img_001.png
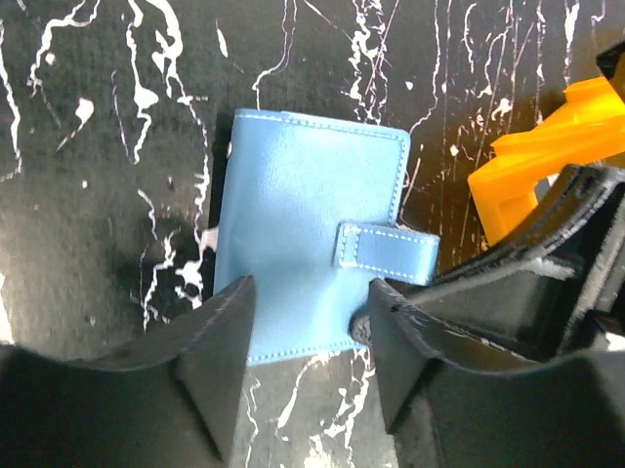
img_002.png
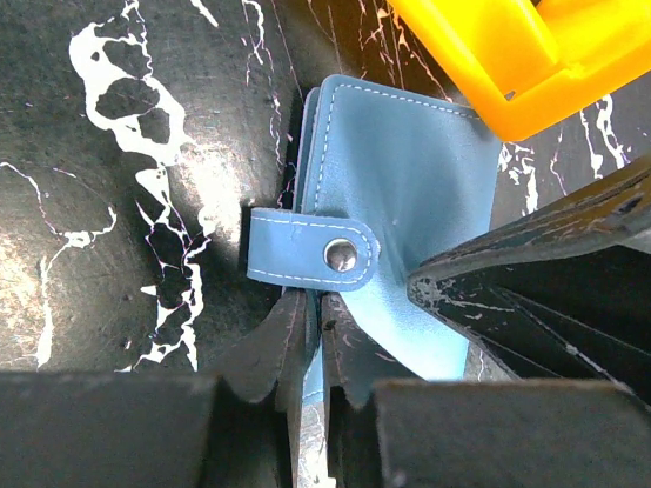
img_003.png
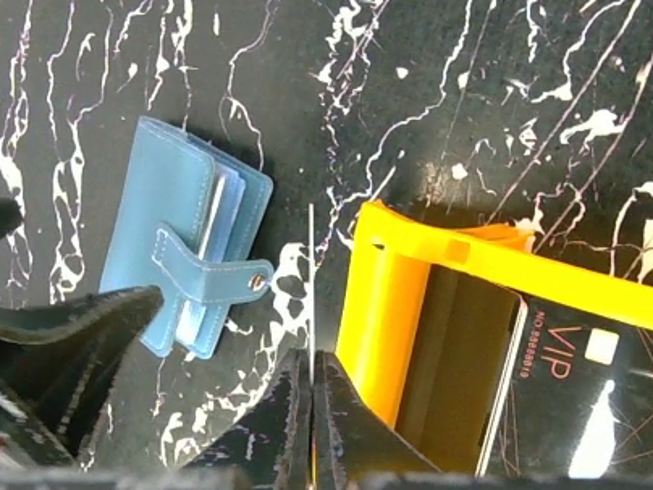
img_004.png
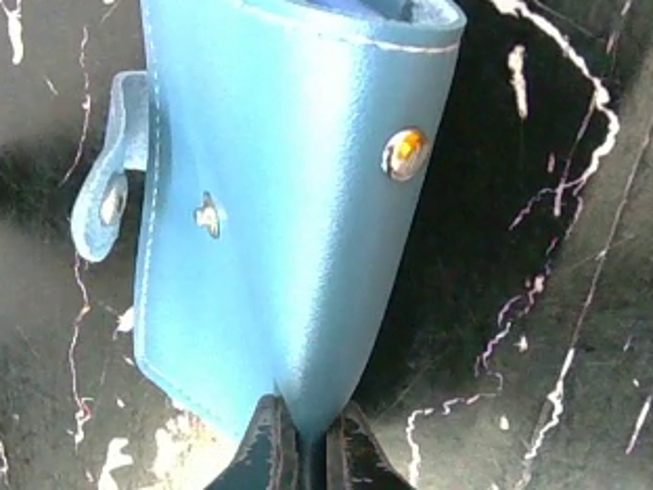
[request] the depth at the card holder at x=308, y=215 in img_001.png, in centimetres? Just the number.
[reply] 15.7
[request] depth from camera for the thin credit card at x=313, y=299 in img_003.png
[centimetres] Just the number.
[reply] 30.0
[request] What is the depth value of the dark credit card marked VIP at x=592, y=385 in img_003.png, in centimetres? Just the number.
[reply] 21.5
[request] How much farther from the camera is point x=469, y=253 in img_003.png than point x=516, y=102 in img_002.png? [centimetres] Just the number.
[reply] 4.3
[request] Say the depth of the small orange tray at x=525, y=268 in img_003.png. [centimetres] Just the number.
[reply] 18.0
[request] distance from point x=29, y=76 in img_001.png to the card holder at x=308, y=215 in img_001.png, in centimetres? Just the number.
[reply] 10.7
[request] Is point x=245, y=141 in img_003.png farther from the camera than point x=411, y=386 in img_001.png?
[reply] Yep.
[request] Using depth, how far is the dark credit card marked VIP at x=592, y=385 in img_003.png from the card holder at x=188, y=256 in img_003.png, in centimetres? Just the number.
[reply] 17.5
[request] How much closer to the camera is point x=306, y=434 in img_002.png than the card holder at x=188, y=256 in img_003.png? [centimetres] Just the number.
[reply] 11.6
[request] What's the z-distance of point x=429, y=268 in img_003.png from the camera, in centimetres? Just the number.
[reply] 26.3
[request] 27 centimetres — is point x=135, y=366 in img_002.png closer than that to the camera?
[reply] Yep.
